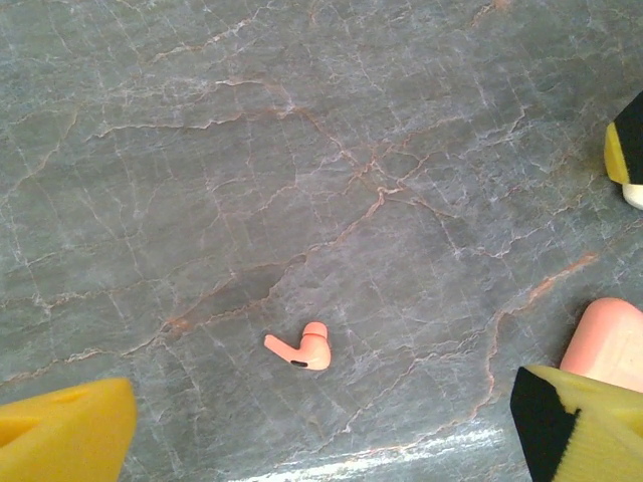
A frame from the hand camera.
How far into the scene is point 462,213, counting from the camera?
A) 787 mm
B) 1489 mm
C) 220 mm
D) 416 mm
C
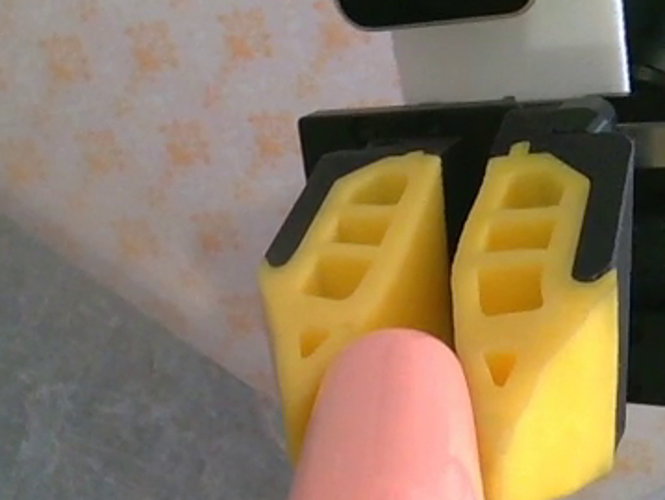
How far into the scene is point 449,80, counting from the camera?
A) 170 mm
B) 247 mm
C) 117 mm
A
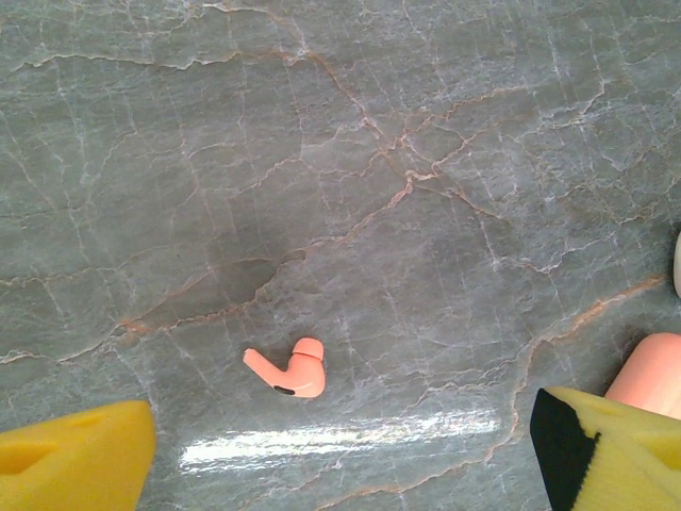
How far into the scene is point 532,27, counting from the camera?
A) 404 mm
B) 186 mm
B
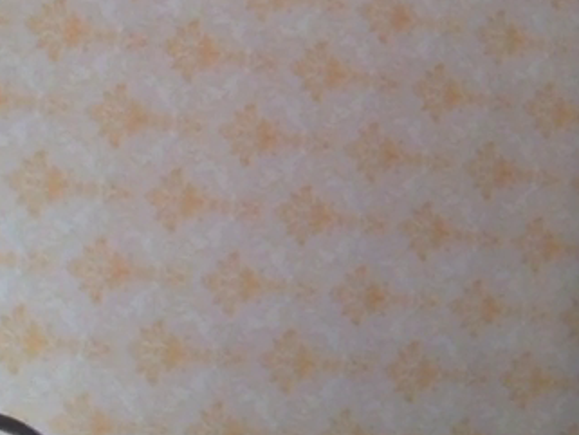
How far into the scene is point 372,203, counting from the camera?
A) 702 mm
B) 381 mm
A
